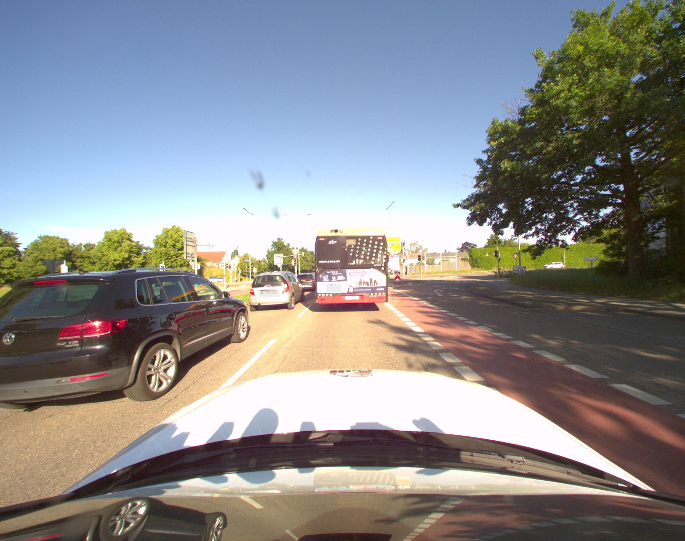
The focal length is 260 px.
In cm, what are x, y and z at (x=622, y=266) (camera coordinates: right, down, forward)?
(1529, -24, 1410)

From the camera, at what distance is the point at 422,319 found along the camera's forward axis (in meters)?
7.87

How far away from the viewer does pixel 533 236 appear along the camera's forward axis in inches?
672

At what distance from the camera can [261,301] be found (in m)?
10.5

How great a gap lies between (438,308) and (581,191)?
8.91 m

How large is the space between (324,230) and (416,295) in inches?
327

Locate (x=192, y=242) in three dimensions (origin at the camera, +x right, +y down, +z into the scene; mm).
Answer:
(-18497, -3478, 32998)

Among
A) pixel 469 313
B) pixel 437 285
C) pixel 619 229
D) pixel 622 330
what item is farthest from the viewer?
pixel 437 285

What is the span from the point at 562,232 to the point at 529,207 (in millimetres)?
2816

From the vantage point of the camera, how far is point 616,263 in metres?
13.7

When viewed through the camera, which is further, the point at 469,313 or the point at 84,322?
the point at 469,313

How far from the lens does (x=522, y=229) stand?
632 inches

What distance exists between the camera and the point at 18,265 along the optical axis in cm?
5759

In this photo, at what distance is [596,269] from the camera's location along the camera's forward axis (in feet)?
46.0

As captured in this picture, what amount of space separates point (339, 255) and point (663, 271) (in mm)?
14241

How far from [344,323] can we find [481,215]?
1053 cm

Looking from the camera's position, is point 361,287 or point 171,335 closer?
point 171,335

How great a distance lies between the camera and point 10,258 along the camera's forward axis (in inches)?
2234

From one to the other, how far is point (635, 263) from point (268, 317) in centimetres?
1527

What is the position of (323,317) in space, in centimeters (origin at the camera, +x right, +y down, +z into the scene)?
(-63, 157, 895)

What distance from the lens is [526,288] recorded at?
1510cm

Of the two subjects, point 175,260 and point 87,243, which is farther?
point 87,243

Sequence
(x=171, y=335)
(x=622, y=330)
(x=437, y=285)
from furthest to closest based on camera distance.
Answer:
(x=437, y=285) → (x=622, y=330) → (x=171, y=335)
